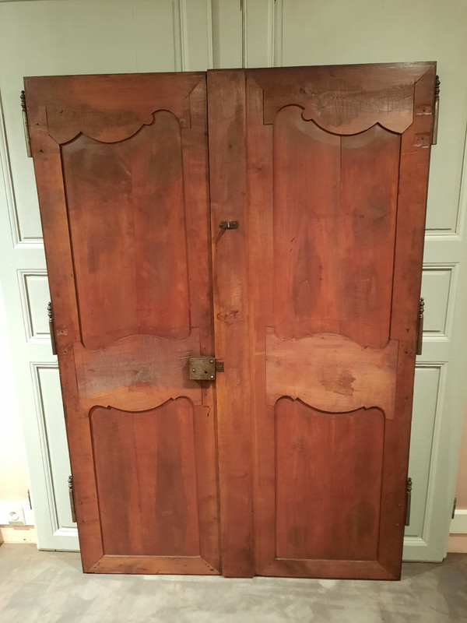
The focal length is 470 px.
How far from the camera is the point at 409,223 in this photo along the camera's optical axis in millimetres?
1638

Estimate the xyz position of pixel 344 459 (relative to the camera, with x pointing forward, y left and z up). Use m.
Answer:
(1.86, -0.44, -0.59)

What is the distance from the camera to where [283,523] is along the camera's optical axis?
1.95 metres

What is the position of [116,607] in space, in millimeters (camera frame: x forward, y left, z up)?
(1892, 473, -1193)

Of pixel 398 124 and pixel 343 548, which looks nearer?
pixel 398 124

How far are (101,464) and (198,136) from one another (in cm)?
134

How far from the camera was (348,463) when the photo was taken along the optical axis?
1.87 meters

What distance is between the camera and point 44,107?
1618 mm

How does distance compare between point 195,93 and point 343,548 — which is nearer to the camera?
point 195,93

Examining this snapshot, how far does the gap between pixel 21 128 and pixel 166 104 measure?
1.90 ft

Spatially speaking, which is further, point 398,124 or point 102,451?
point 102,451

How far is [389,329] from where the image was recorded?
68.1 inches

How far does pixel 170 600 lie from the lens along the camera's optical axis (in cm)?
191

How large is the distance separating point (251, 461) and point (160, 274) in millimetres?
823

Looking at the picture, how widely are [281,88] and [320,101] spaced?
14 centimetres

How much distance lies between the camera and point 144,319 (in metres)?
1.78

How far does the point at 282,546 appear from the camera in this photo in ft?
6.47

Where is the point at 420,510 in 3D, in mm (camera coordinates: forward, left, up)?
(2025, -809, -860)

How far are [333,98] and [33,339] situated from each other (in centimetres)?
149

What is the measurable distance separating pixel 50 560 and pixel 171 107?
201 centimetres

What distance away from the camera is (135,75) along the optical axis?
5.18 feet
